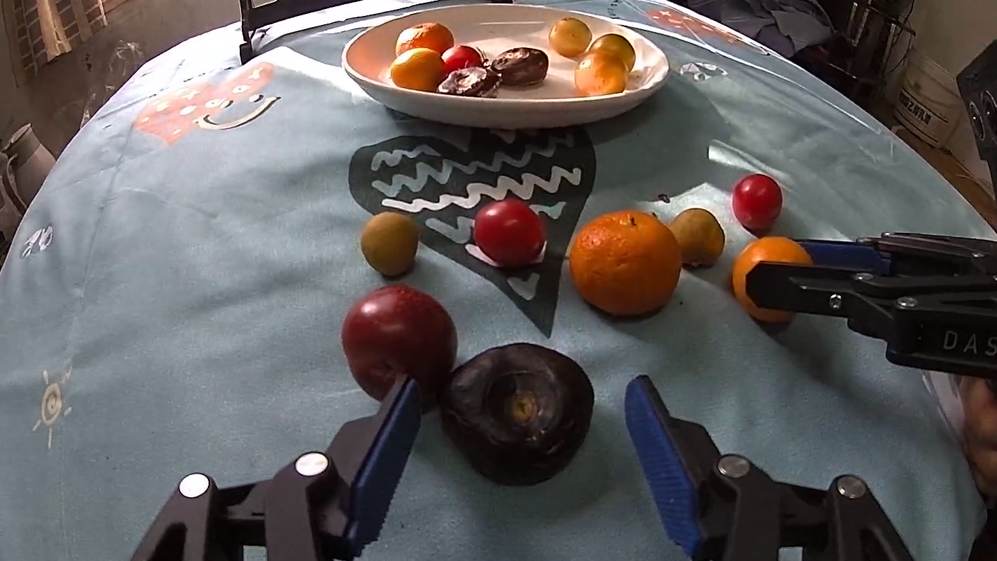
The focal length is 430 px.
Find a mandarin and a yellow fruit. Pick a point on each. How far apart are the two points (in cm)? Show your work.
Mandarin: at (623, 260), depth ≈ 15.1 cm
Yellow fruit: at (389, 238), depth ≈ 17.0 cm
Gap across the image ≈ 9.2 cm
Depth gap = 17.0 - 15.1 = 1.9 cm
Total distance = √(gap across the image² + depth gap²) = √(9.2² + 1.9²) = 9.4 cm
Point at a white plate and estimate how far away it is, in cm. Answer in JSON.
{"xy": [492, 28], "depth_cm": 38.2}
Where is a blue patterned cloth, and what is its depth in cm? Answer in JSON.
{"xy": [184, 272], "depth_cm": 17.1}
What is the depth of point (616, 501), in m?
0.120
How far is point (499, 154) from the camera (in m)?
0.248
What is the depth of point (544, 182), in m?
0.229
